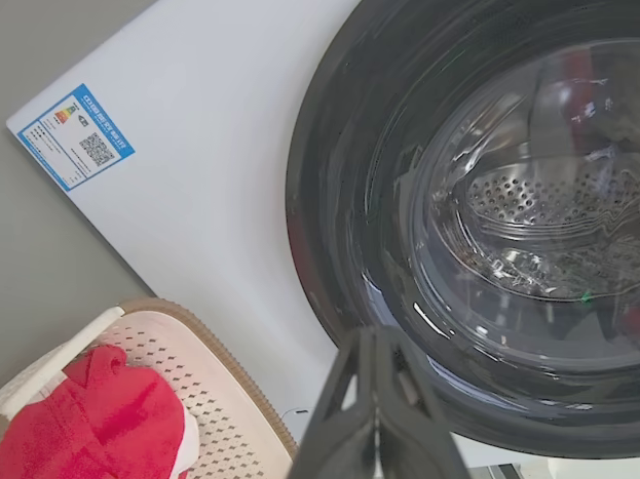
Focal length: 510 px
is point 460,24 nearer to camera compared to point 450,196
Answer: yep
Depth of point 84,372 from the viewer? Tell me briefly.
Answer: 0.420 m, roughly.
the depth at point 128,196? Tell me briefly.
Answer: About 0.489 m from the camera.
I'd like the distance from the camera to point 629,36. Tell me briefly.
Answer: It's about 0.307 m away.
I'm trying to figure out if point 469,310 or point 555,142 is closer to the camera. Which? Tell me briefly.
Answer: Point 555,142 sits closer.
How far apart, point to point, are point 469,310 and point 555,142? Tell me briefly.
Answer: roughly 0.169 m
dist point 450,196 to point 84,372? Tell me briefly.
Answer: 0.333 m
